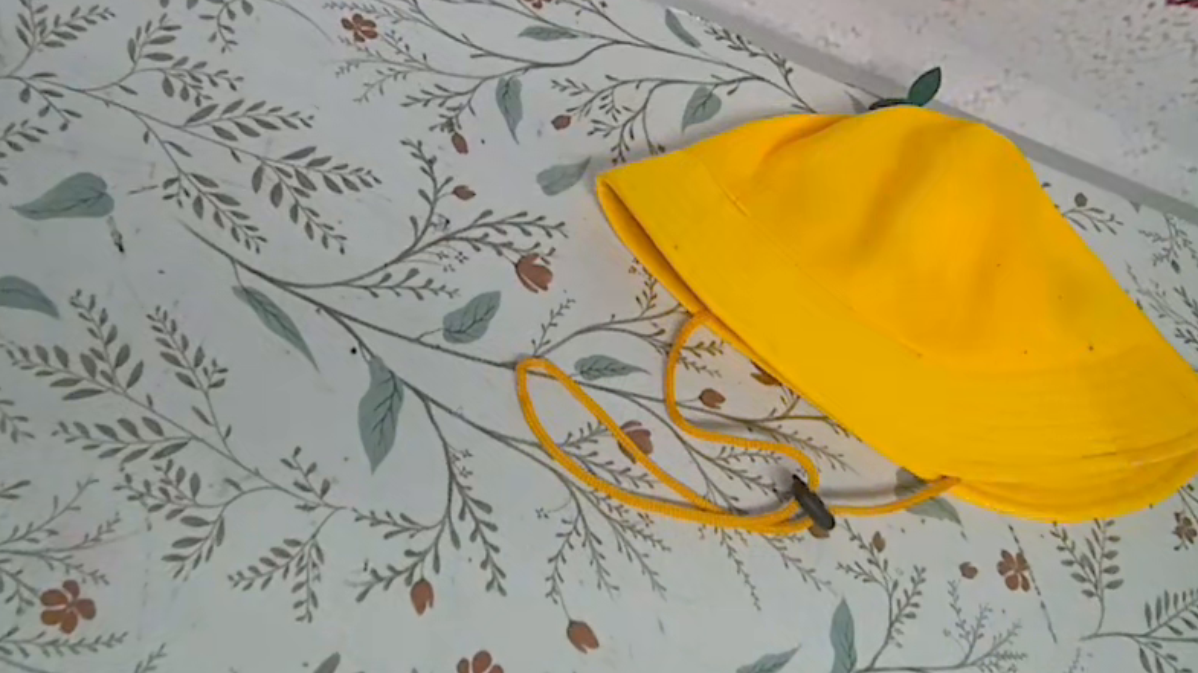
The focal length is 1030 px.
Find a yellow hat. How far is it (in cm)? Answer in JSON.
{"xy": [899, 296], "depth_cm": 44.2}
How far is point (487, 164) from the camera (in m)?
0.427
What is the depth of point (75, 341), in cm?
33.7
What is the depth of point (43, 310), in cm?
33.8
